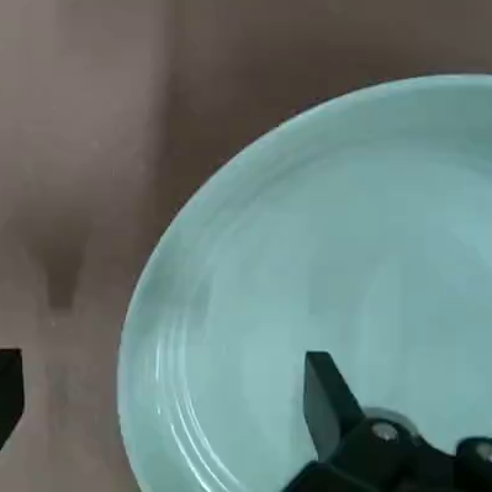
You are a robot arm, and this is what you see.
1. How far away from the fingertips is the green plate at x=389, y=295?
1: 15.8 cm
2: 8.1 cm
2
